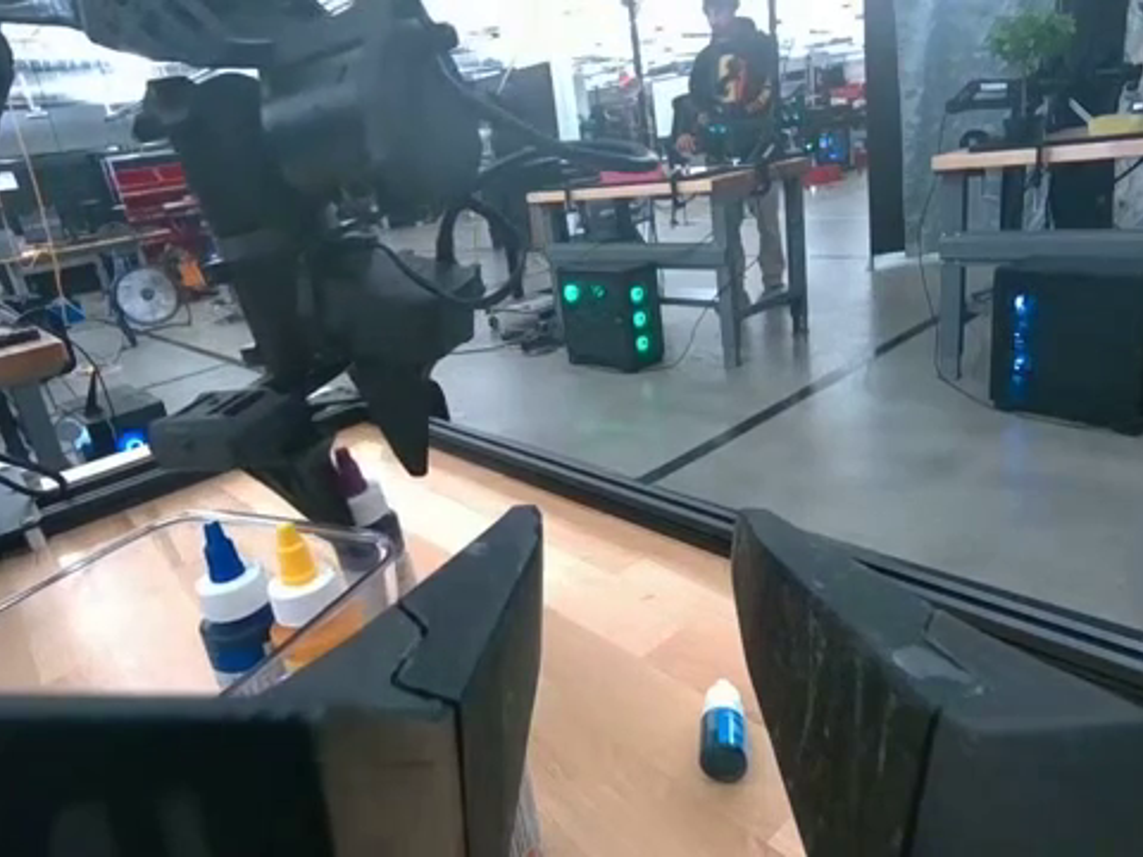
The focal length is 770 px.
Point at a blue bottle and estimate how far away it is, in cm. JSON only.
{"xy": [720, 729], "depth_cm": 30.8}
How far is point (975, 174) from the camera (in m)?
2.659
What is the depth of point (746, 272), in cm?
361.8
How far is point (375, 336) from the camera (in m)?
0.362
